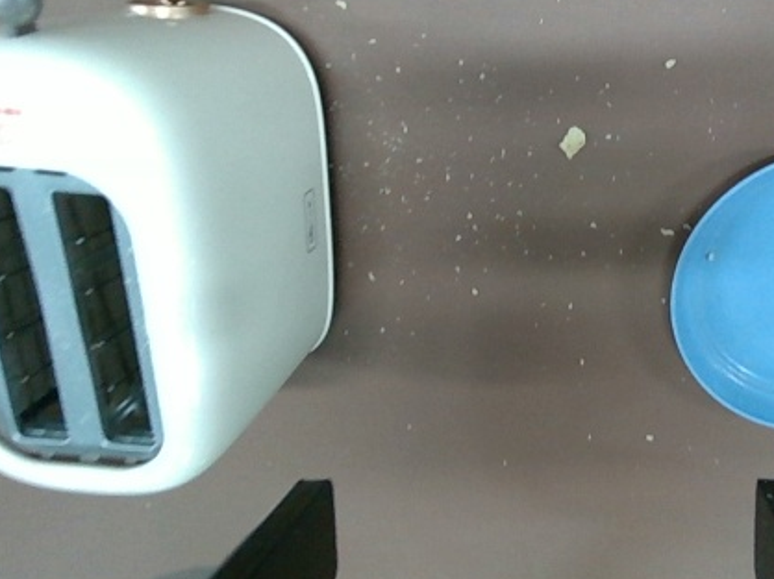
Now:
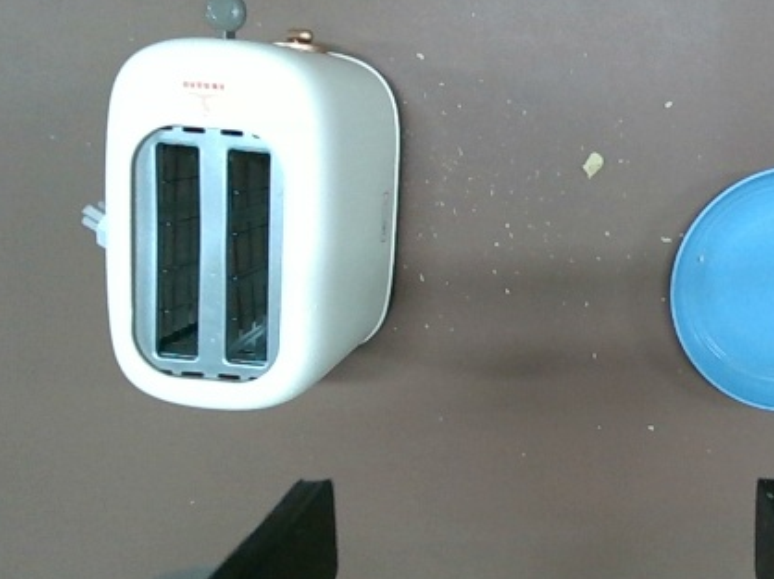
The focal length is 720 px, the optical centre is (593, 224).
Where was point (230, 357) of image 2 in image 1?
[111, 435]
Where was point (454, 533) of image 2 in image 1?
[433, 538]
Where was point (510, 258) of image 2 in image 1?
[475, 253]
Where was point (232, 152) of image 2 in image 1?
[58, 195]
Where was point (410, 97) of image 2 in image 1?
[334, 58]
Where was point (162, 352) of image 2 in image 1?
[25, 429]
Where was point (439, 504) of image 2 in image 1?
[414, 510]
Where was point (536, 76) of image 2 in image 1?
[494, 28]
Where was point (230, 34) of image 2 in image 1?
[23, 28]
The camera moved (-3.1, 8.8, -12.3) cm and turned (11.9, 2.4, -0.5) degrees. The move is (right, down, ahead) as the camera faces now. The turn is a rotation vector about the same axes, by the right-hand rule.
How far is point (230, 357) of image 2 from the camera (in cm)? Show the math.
Match in image 1: (111, 435)
Lens distortion: small
Without the rotation = (111, 435) rotated by (-11.9, -2.4, 0.5) degrees = (16, 616)
Disparity in y = 616 - 357 = 259 px
Pixels from centre = 616 - 224 = 392 px
Depth = (focal length * move down - pixels from centre * move ahead) / disparity = (720 * 8.8 - 392 * (-12.3)) / 259 = (6336 - (-4821.6)) / 259 = 11157.6 / 259 = 43.1 cm
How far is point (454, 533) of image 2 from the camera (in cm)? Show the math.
Match in image 1: (433, 538)
Lens distortion: small
Without the rotation = (433, 538) rotated by (-11.9, -2.4, 0.5) degrees = (375, 740)
Disparity in y = 740 - 533 = 207 px
Pixels from centre = 740 - 224 = 516 px
Depth = (focal length * move down - pixels from centre * move ahead) / disparity = (720 * 8.8 - 516 * (-12.3)) / 207 = (6336 - (-6346.8)) / 207 = 12682.8 / 207 = 61.3 cm
